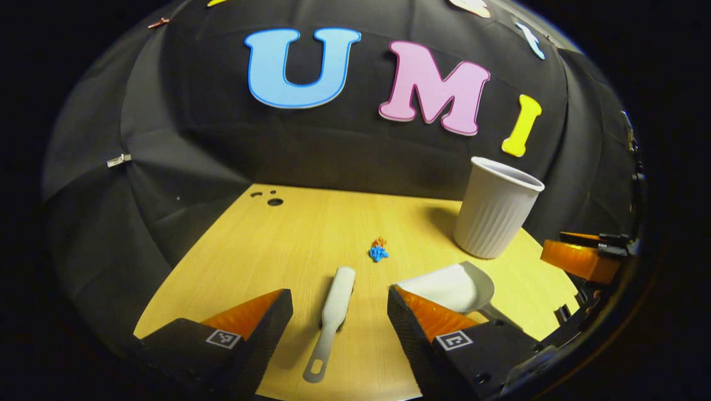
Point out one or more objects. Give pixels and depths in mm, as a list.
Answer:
- ribbed grey garbage bin (496, 212): 380 mm
- small white broom (331, 314): 238 mm
- wooden tabletop (288, 235): 465 mm
- trash (378, 252): 437 mm
- white dustpan (451, 286): 345 mm

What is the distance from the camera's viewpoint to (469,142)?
22.89 inches

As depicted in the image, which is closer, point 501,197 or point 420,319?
point 420,319

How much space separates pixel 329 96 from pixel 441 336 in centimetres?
59.3

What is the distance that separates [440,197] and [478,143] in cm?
27.3

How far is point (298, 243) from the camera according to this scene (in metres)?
0.447

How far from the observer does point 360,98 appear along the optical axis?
50.6 cm

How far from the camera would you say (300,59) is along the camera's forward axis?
0.407m

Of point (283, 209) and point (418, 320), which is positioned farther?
point (283, 209)

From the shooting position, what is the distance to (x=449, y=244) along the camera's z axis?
0.501 meters

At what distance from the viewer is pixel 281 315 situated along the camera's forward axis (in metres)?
0.114

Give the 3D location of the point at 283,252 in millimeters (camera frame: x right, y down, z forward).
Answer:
(-155, 130, 409)

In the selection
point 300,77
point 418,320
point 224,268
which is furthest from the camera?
point 300,77

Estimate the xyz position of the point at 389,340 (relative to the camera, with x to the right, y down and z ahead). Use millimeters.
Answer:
(62, 255, 249)

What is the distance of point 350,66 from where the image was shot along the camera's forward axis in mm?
437

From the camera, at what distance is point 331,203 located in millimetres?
637

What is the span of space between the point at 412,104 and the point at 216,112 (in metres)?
0.609

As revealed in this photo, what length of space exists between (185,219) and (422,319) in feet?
2.560
